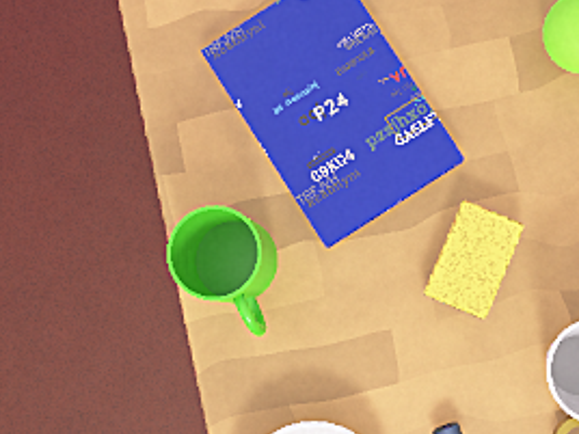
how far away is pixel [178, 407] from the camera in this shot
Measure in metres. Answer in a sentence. That's 1.68 metres.
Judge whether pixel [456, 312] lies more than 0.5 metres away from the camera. Yes.
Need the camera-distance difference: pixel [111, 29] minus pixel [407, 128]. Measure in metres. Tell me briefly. Roughly 0.90 metres.
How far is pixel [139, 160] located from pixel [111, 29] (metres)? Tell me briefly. About 0.25 metres apart.
